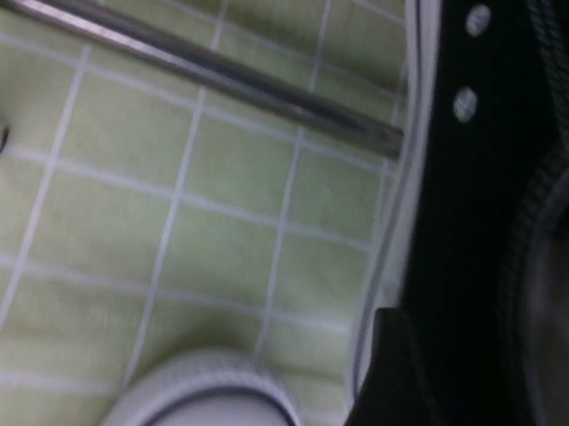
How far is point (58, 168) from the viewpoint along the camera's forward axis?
21.5 cm

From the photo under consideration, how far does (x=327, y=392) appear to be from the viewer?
242 mm

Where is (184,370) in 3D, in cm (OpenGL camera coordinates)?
(-4.0, -6.3, -21.6)

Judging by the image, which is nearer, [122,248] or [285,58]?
[122,248]

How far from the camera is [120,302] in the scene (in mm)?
216

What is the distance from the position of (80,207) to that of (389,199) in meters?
0.142

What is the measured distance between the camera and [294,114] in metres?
0.242

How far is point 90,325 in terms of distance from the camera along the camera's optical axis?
211 mm

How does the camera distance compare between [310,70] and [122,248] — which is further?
[310,70]

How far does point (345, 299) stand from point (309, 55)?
4.68 inches

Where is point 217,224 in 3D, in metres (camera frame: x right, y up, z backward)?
(-0.029, -0.005, -0.234)

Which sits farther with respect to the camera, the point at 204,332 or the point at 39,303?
the point at 204,332

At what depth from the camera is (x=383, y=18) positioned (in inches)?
10.99

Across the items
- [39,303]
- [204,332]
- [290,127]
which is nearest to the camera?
[39,303]

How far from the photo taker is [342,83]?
26.5 centimetres

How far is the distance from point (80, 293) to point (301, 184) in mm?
105

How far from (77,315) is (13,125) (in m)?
0.077

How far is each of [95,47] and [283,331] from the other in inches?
5.65

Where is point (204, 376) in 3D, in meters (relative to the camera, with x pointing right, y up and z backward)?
(-0.032, -0.066, -0.216)

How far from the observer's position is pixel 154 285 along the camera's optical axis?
0.727 feet

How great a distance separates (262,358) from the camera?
0.767 ft

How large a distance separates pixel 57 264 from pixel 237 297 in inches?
2.84

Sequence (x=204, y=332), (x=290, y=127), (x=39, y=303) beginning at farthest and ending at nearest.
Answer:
(x=290, y=127)
(x=204, y=332)
(x=39, y=303)
